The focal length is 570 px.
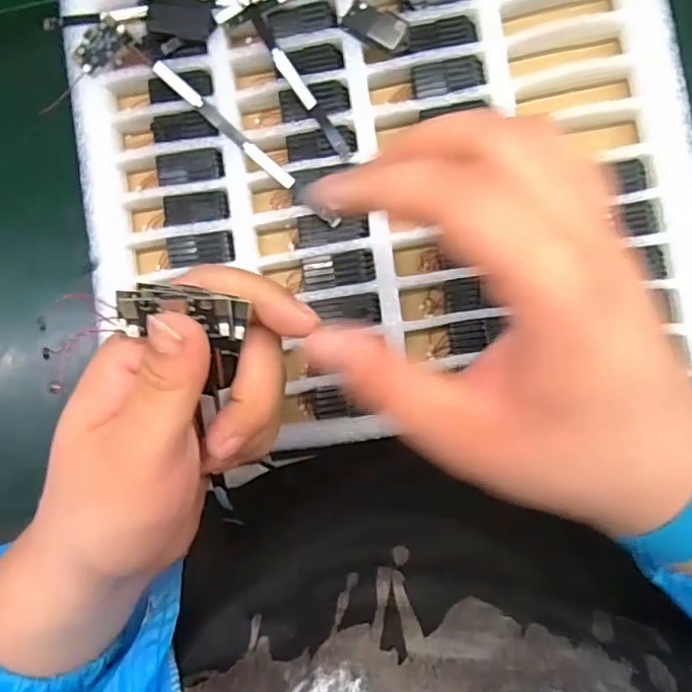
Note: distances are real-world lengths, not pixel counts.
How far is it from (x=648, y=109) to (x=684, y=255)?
8.2 centimetres

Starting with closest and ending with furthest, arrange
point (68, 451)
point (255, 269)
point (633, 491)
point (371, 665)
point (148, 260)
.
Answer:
point (633, 491) < point (68, 451) < point (371, 665) < point (255, 269) < point (148, 260)

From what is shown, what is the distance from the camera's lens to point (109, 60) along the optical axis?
1.085ft

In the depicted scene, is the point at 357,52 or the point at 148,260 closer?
the point at 357,52

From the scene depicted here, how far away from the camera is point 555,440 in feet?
0.56

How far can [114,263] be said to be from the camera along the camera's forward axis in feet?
1.09

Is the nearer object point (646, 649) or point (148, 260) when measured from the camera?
point (646, 649)

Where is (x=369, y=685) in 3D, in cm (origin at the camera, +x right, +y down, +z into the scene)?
(0.8, 12.5, 21.8)

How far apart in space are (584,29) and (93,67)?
287 mm

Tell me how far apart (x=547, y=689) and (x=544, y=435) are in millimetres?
109

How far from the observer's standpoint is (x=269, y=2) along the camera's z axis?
0.32 metres

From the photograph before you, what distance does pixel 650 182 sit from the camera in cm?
31.2

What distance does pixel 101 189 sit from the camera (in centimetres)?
32.9

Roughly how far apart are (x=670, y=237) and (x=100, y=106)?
1.094 ft

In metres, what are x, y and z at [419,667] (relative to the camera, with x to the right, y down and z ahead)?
(0.028, 0.124, 0.229)

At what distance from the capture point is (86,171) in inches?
13.02

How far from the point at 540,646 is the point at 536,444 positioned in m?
0.11

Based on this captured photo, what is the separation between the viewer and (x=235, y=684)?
23.3 centimetres

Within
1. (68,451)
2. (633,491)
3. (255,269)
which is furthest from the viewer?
(255,269)

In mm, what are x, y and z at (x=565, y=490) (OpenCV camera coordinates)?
(66, 43, 178)

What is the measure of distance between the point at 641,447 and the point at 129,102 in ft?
1.10

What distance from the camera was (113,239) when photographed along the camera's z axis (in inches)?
13.00

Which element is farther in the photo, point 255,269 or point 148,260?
point 148,260
